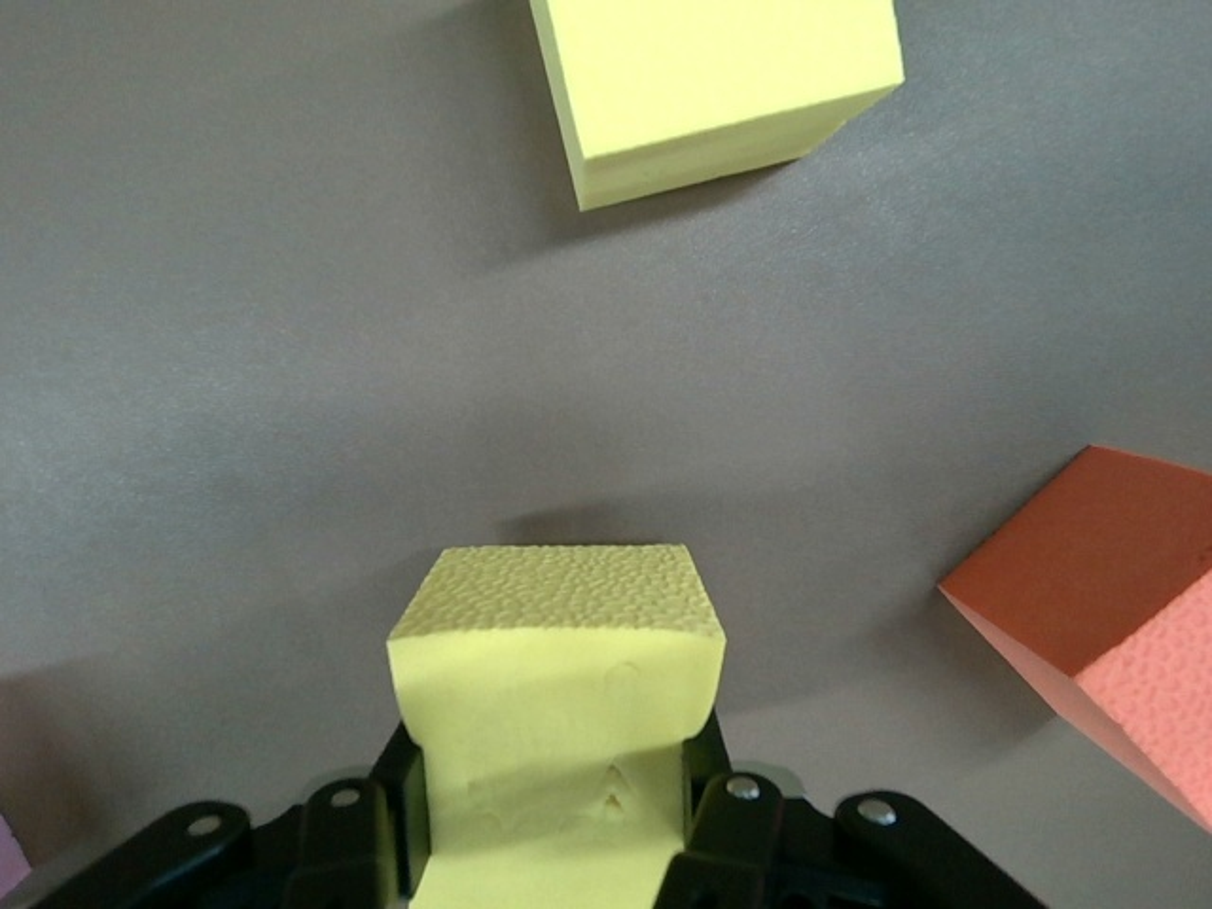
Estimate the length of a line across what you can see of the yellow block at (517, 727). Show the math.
True size ≈ 5.3 cm
Edges: (408, 727), (701, 727)
Size in the image = 701 − 408 = 293 px
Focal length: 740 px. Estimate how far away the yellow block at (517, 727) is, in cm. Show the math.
Distance = focal length × true size / size in the image = 740 × 5.3 / 293 = 13.4 cm
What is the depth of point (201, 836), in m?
0.103
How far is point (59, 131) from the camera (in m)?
0.184
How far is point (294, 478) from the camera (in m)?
0.201
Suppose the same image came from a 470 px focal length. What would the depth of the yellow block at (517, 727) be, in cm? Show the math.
Distance = focal length × true size / size in the image = 470 × 5.3 / 293 = 8.5 cm
